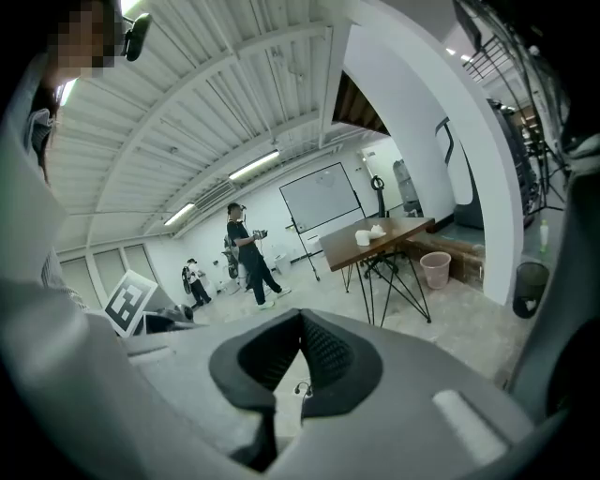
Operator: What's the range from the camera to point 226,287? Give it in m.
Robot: 3.551 m
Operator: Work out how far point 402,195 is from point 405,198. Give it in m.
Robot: 0.088 m
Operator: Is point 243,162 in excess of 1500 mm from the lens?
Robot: Yep
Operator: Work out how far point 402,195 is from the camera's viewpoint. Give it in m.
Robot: 2.470 m
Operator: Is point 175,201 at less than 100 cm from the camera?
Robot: Nope
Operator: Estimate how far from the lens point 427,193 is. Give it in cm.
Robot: 114.5 cm
